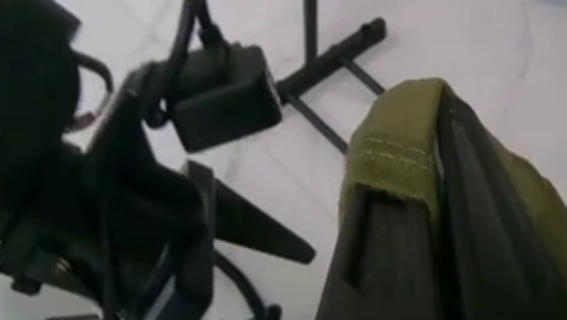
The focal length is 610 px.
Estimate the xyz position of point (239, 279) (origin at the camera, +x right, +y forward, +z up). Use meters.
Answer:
(-0.068, 1.033, -0.193)

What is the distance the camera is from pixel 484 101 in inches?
46.81

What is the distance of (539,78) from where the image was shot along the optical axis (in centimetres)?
121.7

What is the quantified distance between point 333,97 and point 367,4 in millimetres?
267

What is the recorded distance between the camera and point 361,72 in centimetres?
122.7

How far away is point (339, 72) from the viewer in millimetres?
1244

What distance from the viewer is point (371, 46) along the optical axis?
127.2cm

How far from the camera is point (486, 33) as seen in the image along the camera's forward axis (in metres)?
1.28

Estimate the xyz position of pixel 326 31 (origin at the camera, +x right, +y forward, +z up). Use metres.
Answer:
(0.094, 1.304, 0.278)

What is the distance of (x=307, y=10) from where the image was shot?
1.06 meters

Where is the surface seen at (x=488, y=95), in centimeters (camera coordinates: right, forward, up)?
(41.9, 119.8, 13.1)

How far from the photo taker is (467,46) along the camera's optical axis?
126.8 cm

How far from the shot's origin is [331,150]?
3.786ft

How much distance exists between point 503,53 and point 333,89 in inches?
14.98
